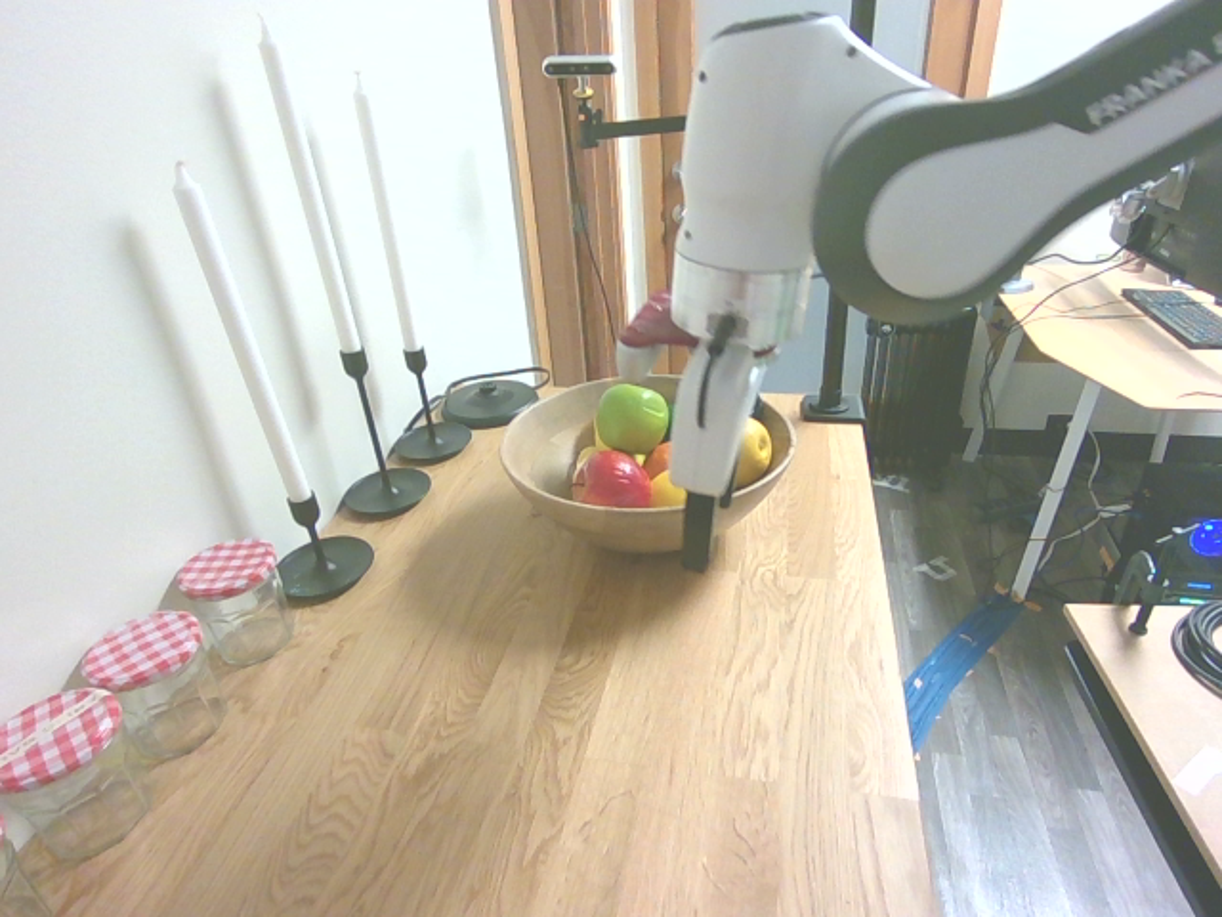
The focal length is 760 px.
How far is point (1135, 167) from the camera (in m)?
0.321
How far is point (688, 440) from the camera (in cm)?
45.0
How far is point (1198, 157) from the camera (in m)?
0.320
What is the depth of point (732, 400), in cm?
43.6
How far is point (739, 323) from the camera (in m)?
0.462
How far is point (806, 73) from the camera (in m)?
0.395
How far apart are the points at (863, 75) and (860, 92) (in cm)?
0.8
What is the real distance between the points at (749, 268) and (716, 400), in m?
0.081
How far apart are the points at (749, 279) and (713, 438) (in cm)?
9.6
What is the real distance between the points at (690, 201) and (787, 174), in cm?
6.2
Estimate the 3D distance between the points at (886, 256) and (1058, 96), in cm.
9.0
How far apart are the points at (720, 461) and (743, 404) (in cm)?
5.6
